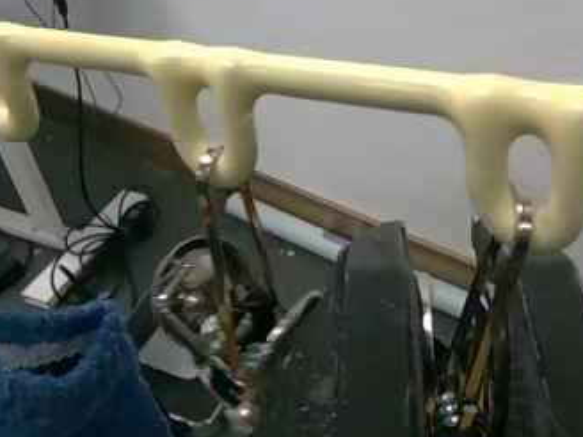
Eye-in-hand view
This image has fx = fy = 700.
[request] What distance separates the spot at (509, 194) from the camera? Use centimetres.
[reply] roughly 6.6 cm
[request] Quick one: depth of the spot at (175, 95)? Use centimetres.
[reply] roughly 8.1 cm
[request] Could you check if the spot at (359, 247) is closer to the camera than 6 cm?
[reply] no
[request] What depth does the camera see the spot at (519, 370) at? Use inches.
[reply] roughly 2.8 in
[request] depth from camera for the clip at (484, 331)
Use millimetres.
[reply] roughly 82 mm
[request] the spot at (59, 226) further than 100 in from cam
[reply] no
